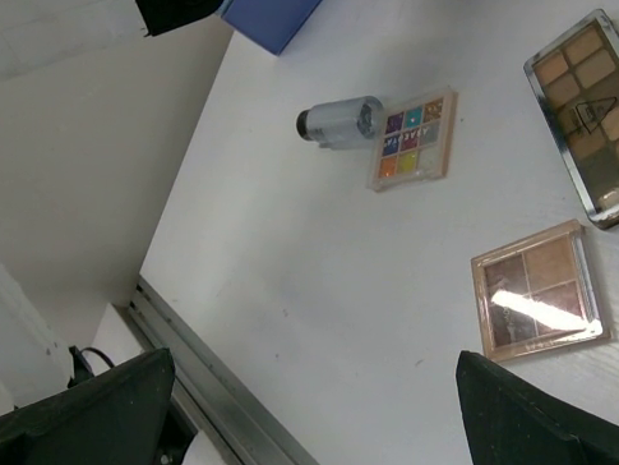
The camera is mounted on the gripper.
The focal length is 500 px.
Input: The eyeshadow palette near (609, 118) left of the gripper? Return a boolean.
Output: false
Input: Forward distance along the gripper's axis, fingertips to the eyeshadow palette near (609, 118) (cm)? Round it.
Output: 17
